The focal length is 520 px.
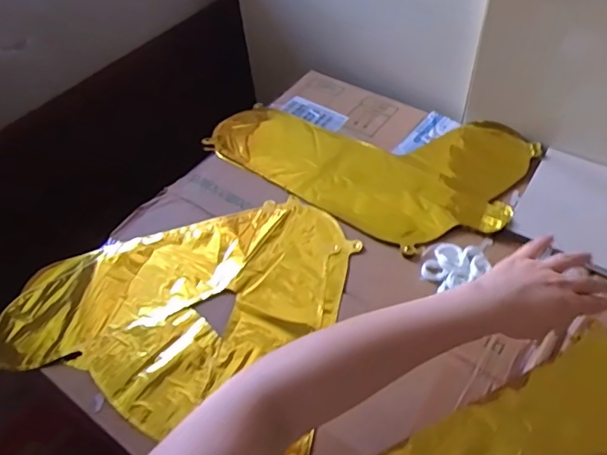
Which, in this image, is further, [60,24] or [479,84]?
[60,24]

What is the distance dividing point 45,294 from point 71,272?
0.125 feet

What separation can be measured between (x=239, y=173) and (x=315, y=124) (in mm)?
142

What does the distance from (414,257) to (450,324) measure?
178mm

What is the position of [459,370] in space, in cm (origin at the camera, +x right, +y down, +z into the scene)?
(15.2, 13.9, 50.5)

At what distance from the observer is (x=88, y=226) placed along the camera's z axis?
1045 mm

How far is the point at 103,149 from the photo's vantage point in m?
0.969

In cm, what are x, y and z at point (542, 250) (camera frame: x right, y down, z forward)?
(23.1, 2.3, 50.2)

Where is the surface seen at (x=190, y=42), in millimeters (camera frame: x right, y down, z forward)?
(-222, -363, 1021)

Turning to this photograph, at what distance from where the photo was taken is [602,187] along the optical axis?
641 millimetres

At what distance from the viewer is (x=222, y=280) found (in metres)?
0.586

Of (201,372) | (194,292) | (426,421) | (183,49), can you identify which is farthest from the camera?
(183,49)

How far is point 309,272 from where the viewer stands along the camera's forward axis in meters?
0.591

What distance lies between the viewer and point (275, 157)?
0.706 m

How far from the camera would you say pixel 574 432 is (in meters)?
0.461

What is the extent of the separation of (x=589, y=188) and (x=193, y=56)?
74.7 cm

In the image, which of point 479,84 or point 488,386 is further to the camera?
point 479,84

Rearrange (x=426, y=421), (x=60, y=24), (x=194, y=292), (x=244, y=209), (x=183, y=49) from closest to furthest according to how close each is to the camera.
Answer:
1. (x=426, y=421)
2. (x=194, y=292)
3. (x=244, y=209)
4. (x=60, y=24)
5. (x=183, y=49)

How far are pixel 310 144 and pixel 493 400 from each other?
1.330ft

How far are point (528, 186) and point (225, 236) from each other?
379 millimetres

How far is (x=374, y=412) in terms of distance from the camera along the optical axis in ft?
1.582

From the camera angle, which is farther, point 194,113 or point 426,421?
point 194,113

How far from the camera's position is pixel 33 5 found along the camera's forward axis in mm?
779
